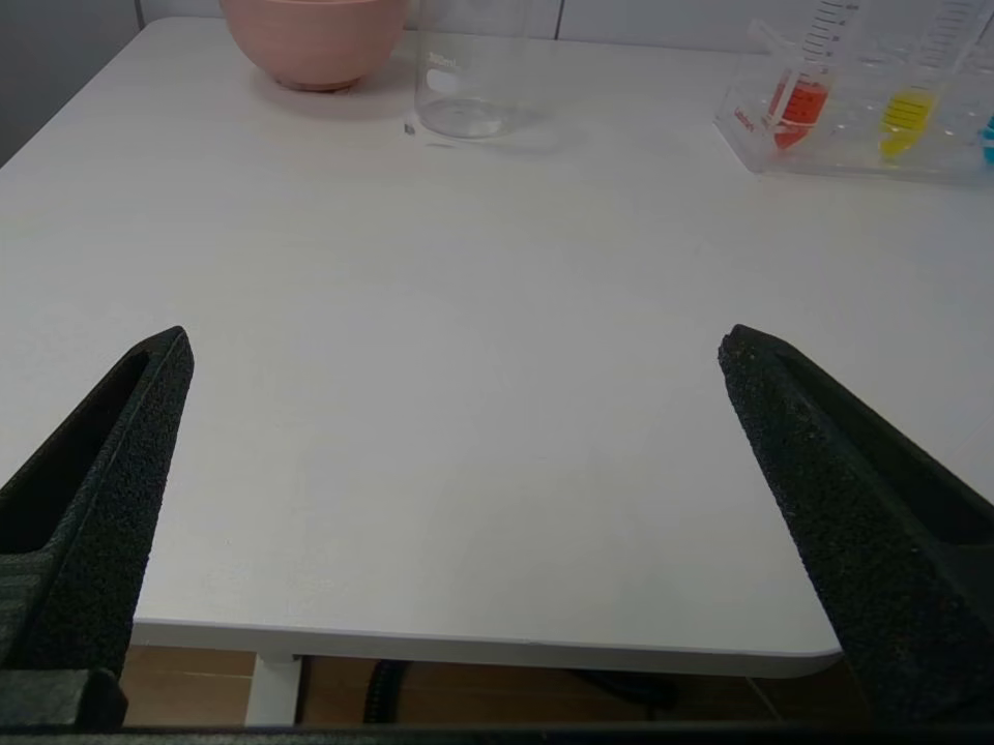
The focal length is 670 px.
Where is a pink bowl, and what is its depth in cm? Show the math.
Location: (319, 42)
Opposite edges: (238, 45), (393, 45)
Span in the image = 393 - 238 = 155 px
Actual span ≈ 11.4 cm
Depth = focal length × actual span / span in the image = 670 × 11.4 / 155 = 49.3 cm
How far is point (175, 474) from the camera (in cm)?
25.8
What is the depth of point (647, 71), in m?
0.564
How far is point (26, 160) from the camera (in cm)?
42.1
